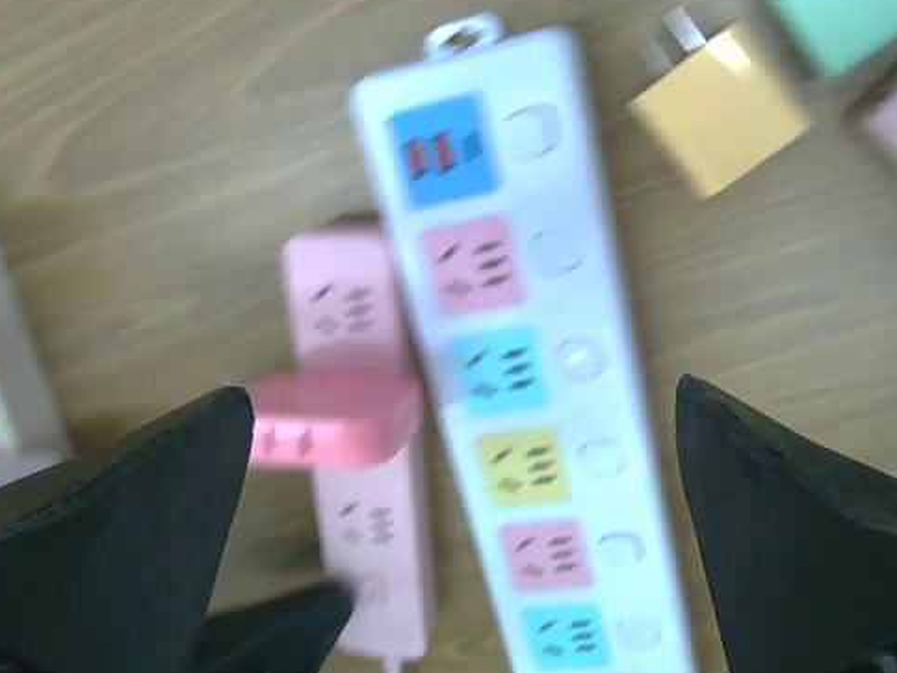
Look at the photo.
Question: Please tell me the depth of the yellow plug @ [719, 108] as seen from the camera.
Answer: The camera is 9.3in from the yellow plug @ [719, 108].

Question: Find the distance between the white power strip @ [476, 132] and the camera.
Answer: Maybe 9.8in.

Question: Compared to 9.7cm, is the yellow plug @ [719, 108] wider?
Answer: No

